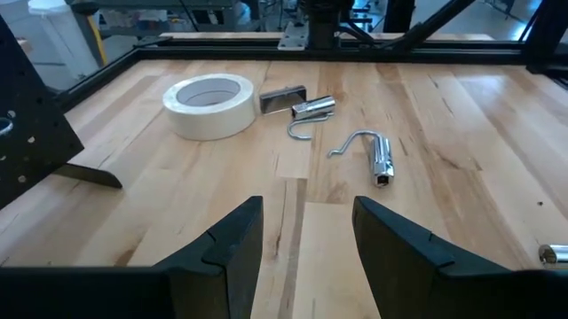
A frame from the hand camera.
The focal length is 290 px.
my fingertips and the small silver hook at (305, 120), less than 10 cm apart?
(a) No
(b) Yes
a
